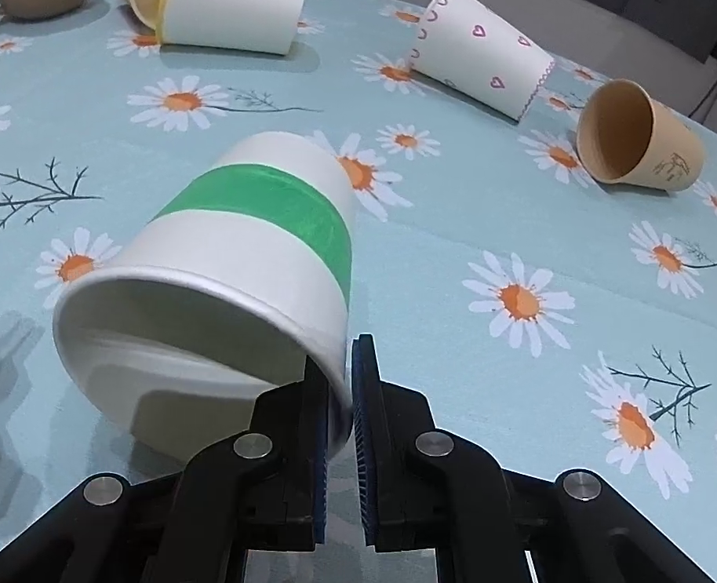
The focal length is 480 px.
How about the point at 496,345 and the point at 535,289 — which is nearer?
the point at 496,345

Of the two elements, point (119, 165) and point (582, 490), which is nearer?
point (582, 490)

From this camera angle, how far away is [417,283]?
19.5 cm

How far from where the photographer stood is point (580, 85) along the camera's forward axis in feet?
1.347

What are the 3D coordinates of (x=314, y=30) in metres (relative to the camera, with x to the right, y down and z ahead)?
(-0.034, -0.207, 0.345)

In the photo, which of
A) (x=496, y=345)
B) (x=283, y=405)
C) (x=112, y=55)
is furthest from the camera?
(x=112, y=55)

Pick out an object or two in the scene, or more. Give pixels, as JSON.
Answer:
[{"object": "green band", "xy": [262, 205]}]

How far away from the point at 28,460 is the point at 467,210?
21.3 centimetres

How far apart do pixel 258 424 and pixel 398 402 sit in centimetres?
2.7

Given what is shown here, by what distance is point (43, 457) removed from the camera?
0.378 ft

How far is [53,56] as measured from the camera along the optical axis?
25.2 cm

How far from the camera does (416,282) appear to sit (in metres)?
0.195

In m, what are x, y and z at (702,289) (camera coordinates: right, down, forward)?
(0.211, 0.006, 0.241)

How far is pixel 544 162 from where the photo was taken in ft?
0.932

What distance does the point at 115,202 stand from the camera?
185mm

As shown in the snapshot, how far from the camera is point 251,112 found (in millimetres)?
248

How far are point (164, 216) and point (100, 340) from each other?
3.4 cm

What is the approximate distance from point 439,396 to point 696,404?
13.5cm
